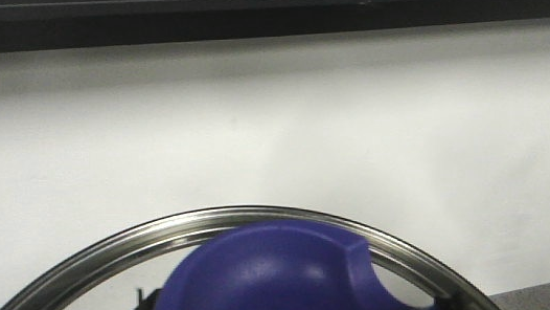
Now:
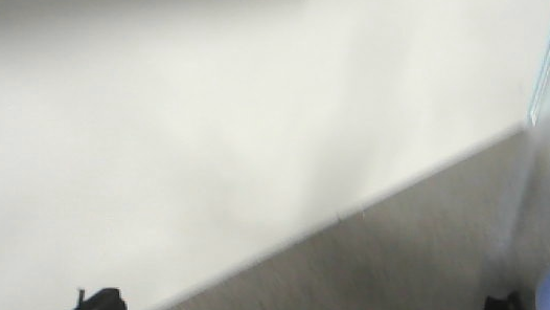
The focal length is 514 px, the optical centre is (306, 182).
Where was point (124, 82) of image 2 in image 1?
[470, 110]
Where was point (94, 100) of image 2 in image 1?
[444, 122]
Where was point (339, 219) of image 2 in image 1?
out of view
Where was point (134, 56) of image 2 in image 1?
[484, 89]
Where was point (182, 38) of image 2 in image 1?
[525, 77]
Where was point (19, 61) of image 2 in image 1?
[406, 84]
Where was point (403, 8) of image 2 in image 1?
out of view
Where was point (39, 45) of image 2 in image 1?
[423, 73]
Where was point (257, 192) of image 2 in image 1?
[539, 226]
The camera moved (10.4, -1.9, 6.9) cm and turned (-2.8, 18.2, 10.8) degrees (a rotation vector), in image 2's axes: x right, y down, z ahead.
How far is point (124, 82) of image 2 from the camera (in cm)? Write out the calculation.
In image 1: (470, 110)
Lens distortion: small
Corrected for the turn = (470, 110) rotated by (2.8, -18.2, -10.8) degrees = (285, 74)
Parallax in x = 285 - 124 = 161 px
Pixels from centre = 285 - 306 = -21 px
Depth = (focal length · move right - pixels from centre · move ahead) / parallax = (514 · 10.4 - (-21) · 6.9) / 161 = (5345.6 - (-144.9)) / 161 = 5490.5 / 161 = 34.1 cm
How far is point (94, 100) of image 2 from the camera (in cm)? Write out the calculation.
In image 1: (444, 122)
Lens distortion: small
Corrected for the turn = (444, 122) rotated by (2.8, -18.2, -10.8) degrees = (263, 89)
Parallax in x = 263 - 94 = 169 px
Pixels from centre = 263 - 306 = -43 px
Depth = (focal length · move right - pixels from centre · move ahead) / parallax = (514 · 10.4 - (-43) · 6.9) / 169 = (5345.6 - (-296.7)) / 169 = 5642.3 / 169 = 33.4 cm
